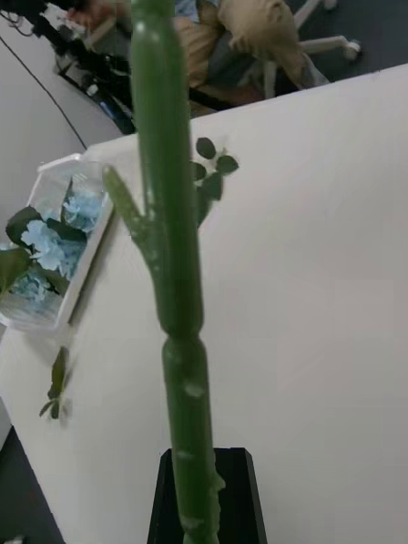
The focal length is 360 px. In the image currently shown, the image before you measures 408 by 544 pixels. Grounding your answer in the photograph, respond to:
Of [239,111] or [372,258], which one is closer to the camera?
[372,258]

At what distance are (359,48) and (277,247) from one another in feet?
4.758

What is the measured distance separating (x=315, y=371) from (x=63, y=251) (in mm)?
548

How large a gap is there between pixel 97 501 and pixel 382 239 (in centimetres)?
50.2

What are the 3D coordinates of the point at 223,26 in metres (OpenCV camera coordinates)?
(0.078, -0.976, 1.437)

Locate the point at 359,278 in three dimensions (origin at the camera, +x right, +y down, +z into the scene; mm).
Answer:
(150, 6, 347)

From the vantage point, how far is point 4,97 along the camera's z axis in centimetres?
210.8

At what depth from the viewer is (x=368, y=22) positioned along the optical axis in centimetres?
151.1

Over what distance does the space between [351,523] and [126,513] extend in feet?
0.975

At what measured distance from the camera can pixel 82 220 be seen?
2.401ft

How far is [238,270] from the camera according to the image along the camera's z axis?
463mm

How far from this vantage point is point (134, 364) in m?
0.544

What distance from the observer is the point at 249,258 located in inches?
18.02

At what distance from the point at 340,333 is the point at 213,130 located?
0.426 m

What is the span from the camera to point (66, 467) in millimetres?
577

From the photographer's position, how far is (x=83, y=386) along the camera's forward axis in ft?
2.056

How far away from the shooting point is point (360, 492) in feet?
0.923

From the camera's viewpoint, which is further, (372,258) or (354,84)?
(354,84)

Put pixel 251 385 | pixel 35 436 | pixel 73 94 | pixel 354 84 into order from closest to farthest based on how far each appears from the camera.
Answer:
pixel 251 385
pixel 354 84
pixel 35 436
pixel 73 94

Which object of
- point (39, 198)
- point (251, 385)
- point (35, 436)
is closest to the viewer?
point (251, 385)

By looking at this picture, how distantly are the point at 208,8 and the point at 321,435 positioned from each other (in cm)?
157.3

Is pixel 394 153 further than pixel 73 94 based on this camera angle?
No

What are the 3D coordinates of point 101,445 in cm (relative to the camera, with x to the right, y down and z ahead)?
(-15.6, 26.3, 53.2)
